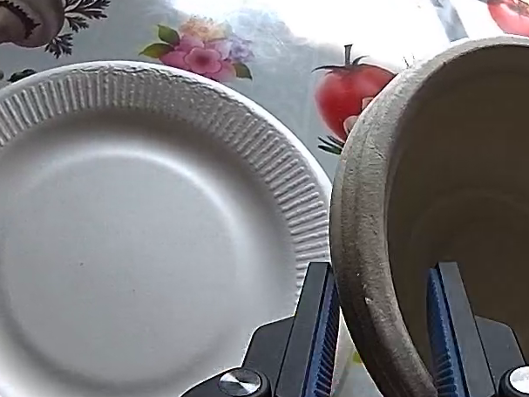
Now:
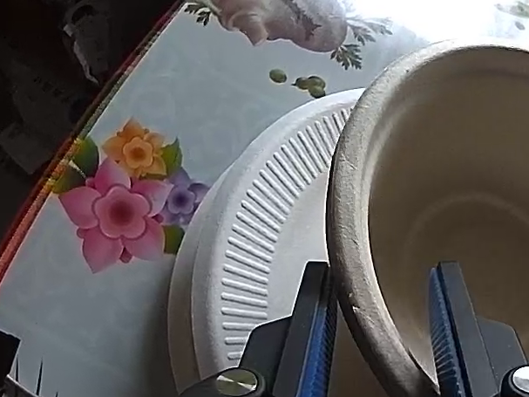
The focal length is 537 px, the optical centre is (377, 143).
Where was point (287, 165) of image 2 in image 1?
out of view
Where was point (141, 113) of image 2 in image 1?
out of view
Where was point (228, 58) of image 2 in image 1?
out of view
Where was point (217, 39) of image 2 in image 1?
out of view
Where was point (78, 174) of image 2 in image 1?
out of view
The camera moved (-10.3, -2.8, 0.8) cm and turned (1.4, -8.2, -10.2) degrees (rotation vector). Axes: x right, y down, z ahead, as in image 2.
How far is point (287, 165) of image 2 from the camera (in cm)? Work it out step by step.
In image 1: out of view, so can't triangulate
Estimated depth ≈ 17.7 cm
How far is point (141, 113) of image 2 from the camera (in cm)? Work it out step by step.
In image 1: out of view, so can't triangulate
Estimated depth ≈ 18.9 cm
